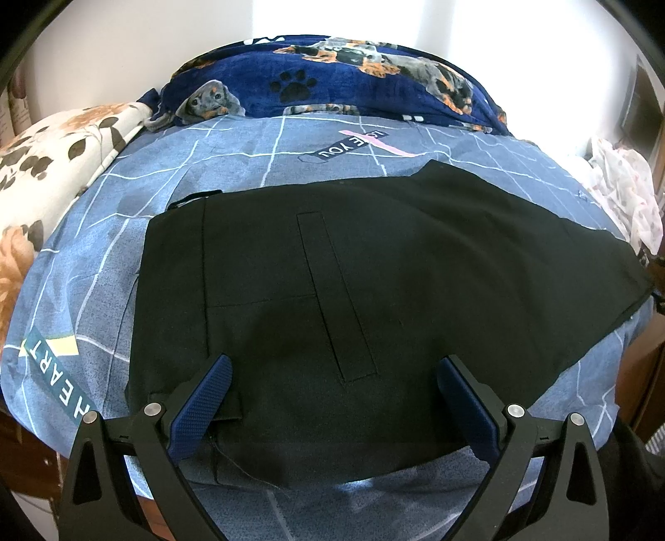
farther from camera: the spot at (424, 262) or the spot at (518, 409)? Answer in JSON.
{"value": "spot at (424, 262)"}
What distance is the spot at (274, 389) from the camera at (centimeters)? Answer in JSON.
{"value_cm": 10.8}
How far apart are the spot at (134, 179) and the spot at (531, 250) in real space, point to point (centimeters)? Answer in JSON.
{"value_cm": 45.7}
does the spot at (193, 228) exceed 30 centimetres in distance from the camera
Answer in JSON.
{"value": false}
